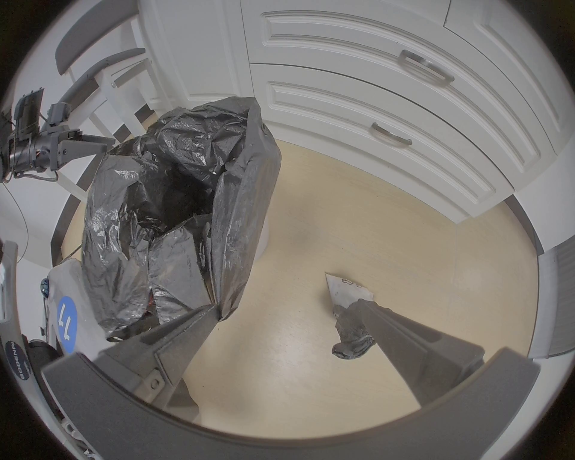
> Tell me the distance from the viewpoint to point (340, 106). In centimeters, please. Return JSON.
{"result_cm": 30.4}
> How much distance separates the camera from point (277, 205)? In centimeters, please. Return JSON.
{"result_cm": 42.0}
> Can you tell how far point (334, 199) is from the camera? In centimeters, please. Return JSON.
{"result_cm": 42.4}
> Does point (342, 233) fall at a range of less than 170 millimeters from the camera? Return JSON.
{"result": false}
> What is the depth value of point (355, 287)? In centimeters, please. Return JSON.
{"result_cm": 29.9}
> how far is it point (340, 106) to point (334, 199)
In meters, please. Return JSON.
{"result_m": 0.248}
